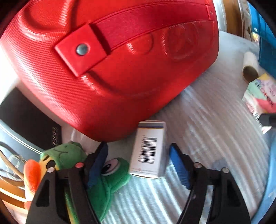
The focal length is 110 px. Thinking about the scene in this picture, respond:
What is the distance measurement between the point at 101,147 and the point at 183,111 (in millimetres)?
118

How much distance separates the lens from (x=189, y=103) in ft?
0.475

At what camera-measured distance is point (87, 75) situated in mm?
62

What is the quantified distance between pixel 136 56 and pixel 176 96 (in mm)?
110

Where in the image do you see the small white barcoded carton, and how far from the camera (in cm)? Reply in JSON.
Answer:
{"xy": [149, 149], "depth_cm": 9.7}

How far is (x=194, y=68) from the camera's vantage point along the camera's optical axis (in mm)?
117

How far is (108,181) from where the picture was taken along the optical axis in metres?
0.084

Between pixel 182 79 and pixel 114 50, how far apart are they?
0.092 m

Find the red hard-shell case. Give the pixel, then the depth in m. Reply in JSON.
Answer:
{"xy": [112, 60], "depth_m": 0.064}

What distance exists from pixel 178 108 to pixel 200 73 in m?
0.069

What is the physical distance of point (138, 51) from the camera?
0.068 metres

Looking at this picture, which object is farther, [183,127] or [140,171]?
[183,127]

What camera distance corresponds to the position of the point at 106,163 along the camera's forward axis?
0.100 metres

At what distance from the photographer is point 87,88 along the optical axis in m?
0.068

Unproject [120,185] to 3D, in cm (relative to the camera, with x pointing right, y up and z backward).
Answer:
(-1.8, -7.3, -9.4)

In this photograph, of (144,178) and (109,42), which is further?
(144,178)

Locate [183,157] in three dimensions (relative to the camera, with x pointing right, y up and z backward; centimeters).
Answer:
(4.0, -3.5, -8.2)

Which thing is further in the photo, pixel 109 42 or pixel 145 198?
pixel 145 198

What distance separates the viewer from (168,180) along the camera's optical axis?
0.101m
